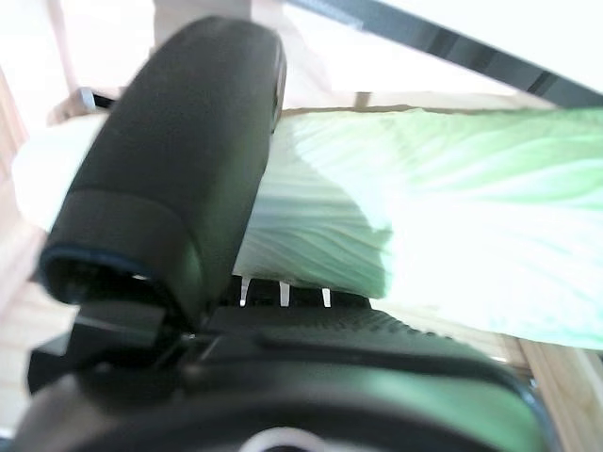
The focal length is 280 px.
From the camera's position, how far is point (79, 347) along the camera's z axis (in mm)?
50

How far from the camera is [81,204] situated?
0.049 meters

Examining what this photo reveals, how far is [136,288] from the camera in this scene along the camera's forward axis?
0.177 ft

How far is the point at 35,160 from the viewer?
0.409 feet

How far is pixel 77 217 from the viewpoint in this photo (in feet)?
0.158

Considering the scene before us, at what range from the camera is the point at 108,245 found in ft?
0.156

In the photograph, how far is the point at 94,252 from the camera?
4.7 cm

